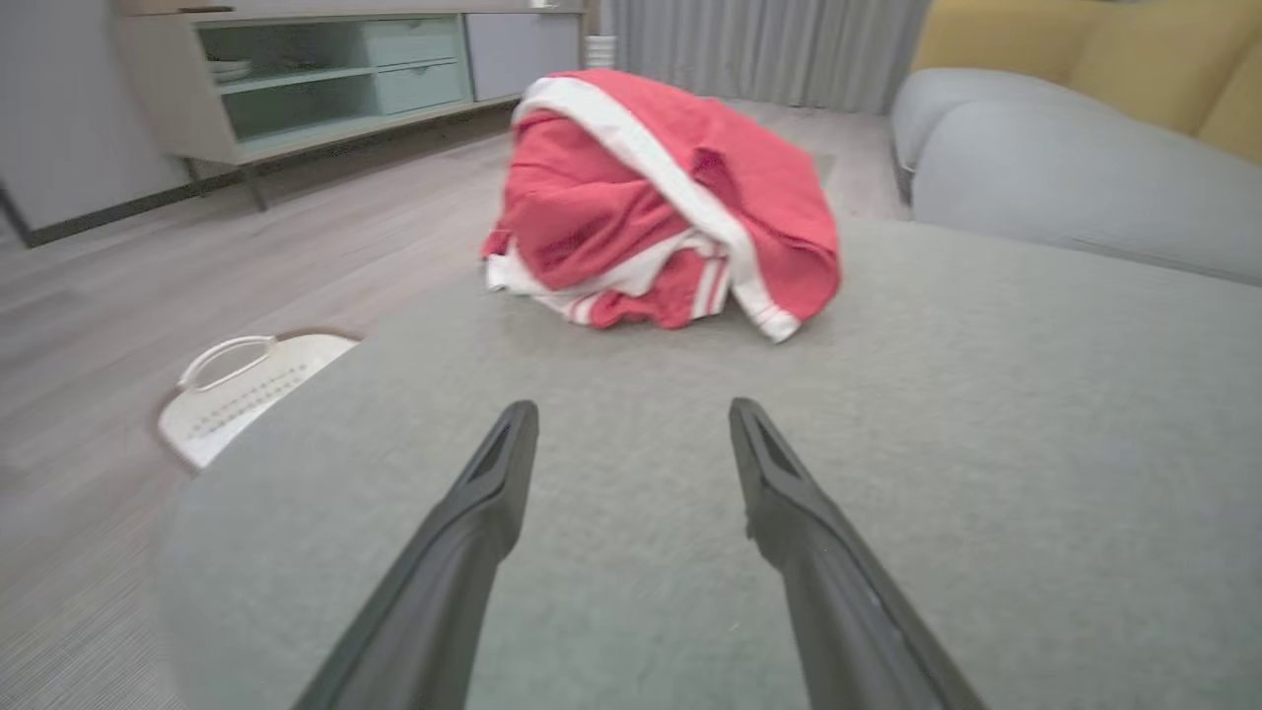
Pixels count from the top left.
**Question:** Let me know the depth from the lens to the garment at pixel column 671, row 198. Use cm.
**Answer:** 24

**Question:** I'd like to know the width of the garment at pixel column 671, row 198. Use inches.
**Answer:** 7

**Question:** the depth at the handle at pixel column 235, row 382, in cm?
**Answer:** 62

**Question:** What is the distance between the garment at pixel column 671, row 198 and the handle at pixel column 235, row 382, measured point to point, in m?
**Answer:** 0.67

